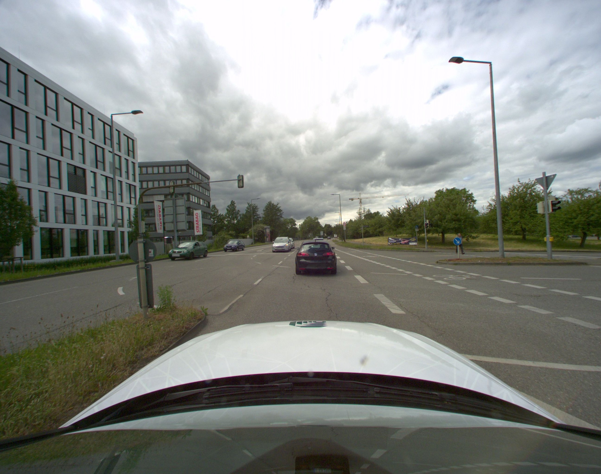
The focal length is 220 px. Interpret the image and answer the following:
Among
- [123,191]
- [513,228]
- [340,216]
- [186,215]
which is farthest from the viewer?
[340,216]

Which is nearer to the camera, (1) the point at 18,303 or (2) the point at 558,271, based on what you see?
(1) the point at 18,303

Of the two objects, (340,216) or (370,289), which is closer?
(370,289)

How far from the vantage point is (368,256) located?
57.8ft

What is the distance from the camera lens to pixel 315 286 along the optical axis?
24.3 feet

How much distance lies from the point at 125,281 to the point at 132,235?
20.9 metres

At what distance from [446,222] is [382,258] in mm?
15035

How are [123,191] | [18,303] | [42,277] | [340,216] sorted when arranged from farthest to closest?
[340,216], [123,191], [42,277], [18,303]

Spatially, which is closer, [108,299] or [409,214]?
[108,299]

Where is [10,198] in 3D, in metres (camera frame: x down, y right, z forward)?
(-2.43, -19.41, 14.85)

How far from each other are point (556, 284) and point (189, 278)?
12.6 metres

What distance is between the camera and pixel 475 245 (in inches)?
1043

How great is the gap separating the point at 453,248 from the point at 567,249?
354 inches

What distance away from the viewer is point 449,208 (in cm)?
2641

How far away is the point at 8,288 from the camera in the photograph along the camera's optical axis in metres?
8.22

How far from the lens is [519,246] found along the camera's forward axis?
24226mm

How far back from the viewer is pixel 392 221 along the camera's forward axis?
34506mm

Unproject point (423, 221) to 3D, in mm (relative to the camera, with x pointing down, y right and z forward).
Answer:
(-1621, 14095, 26661)

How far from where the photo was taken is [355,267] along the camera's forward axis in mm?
11480

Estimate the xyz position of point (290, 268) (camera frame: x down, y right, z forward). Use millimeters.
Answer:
(1682, -705, 11534)

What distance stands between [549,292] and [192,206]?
194 ft

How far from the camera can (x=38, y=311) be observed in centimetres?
529

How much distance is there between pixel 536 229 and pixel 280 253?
29.6 meters
